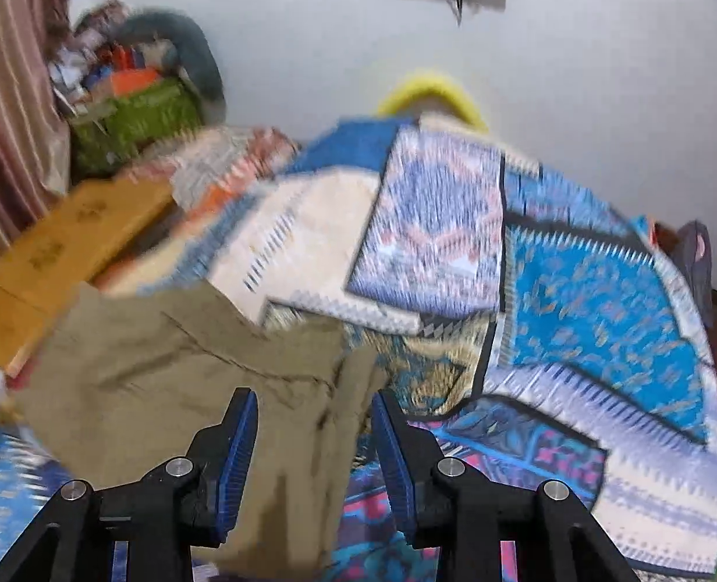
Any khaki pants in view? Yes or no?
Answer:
yes
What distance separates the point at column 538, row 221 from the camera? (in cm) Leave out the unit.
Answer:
42.4
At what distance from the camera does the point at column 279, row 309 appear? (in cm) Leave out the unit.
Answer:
36.7
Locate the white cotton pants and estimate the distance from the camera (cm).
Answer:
not in the image
